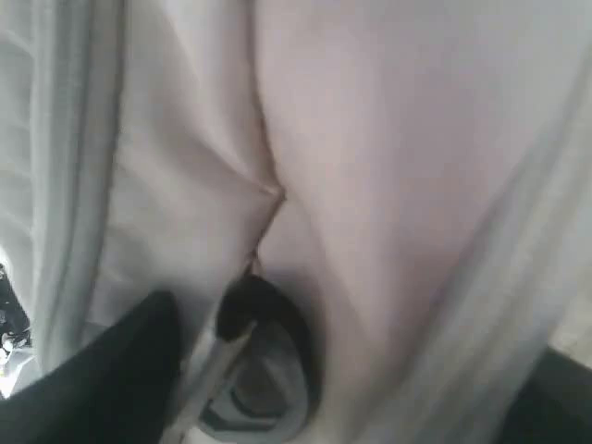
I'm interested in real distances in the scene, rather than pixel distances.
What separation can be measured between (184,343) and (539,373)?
0.072 metres

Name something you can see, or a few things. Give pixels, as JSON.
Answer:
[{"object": "black D-ring", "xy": [268, 315]}]

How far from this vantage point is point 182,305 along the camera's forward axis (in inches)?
4.09

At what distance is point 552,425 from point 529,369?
0.036 ft

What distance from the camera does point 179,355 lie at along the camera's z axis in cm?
10.7

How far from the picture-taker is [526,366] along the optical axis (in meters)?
0.077

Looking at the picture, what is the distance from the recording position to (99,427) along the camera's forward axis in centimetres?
7.8

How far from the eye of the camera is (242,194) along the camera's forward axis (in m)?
0.094

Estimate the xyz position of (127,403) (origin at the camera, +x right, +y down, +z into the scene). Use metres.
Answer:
(-0.033, 0.039, 0.090)

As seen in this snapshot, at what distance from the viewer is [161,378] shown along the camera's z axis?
10.6cm

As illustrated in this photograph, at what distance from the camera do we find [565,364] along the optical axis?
0.078 meters

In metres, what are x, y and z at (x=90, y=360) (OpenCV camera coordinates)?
(-0.038, 0.029, 0.085)

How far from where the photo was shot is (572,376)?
7.4 cm
